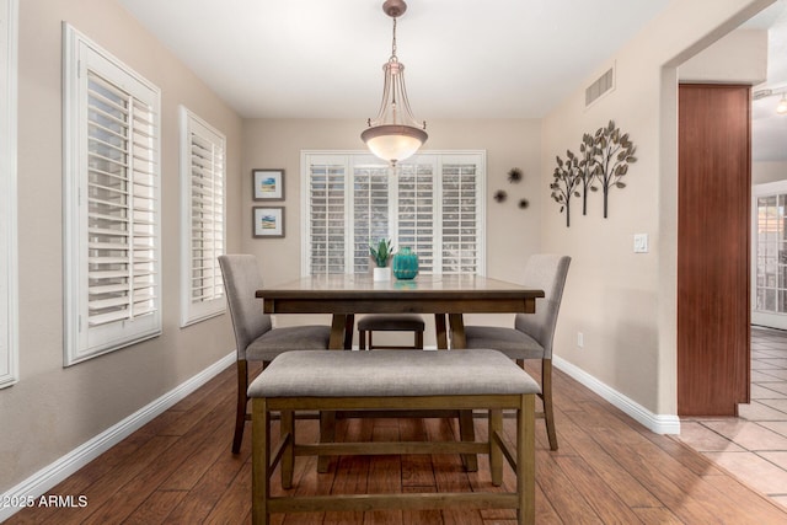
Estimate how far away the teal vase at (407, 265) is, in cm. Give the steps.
Edge pixels: (405, 247), (405, 280)
True span ≈ 18.1 cm
Apparent span = 280 - 247 = 33 px
Focal length ≈ 410 px
Distance from the camera = focal length * true span / apparent span = 410 * 18.1 / 33 = 224.9 cm
